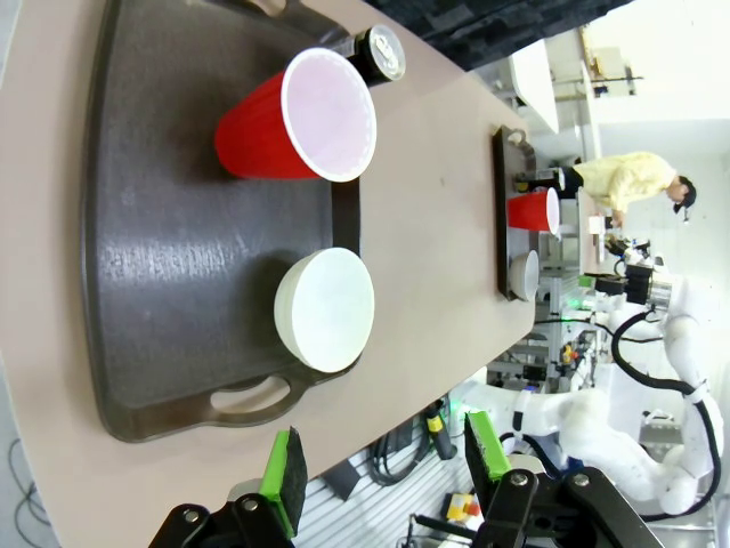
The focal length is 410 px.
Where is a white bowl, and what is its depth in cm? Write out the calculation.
Pixel: (325, 309)
Edge pixels: (324, 249), (324, 372)
Size in the image = 372 − 249 = 123 px
Physical size ≈ 11.2 cm
Depth = focal length × physical size / size in the image = 410 × 11.2 / 123 = 37.3 cm
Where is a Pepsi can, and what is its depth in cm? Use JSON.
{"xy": [379, 55], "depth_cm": 40.5}
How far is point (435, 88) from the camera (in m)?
0.65
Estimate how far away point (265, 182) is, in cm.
40.1
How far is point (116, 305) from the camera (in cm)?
27.7
